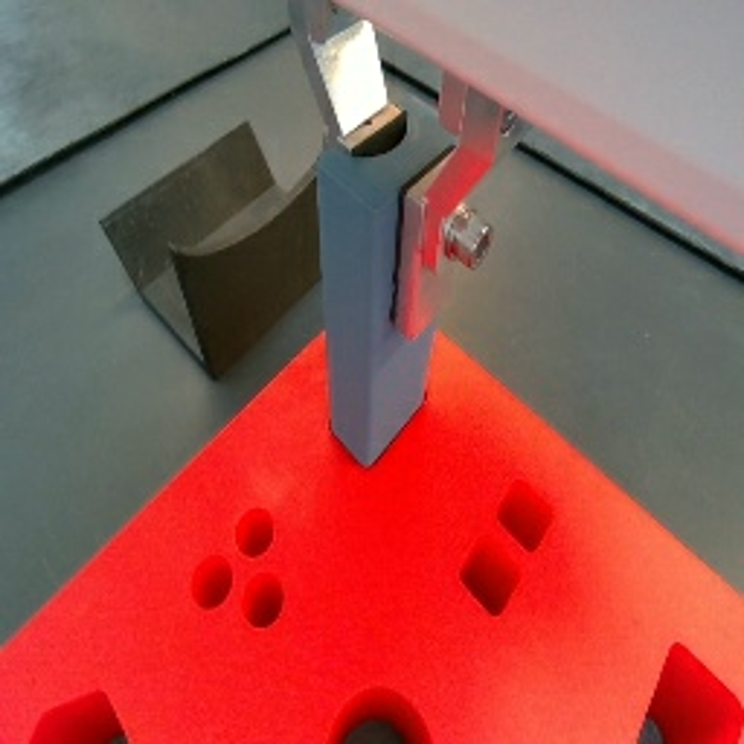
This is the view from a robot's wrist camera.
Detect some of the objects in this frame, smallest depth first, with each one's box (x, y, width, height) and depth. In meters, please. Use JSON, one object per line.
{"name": "red board with holes", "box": [0, 337, 744, 407], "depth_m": 0.185}
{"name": "dark gray metal bracket", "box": [102, 122, 218, 256], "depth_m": 0.230}

